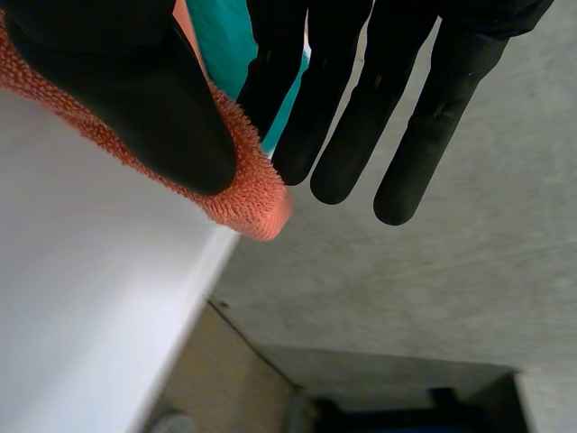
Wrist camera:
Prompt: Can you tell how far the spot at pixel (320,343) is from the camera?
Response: 1165 millimeters

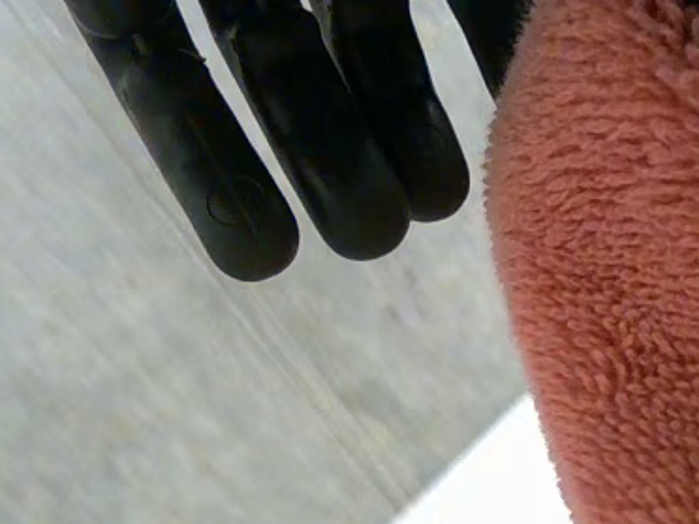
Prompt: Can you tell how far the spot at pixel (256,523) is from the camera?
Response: 639 millimeters

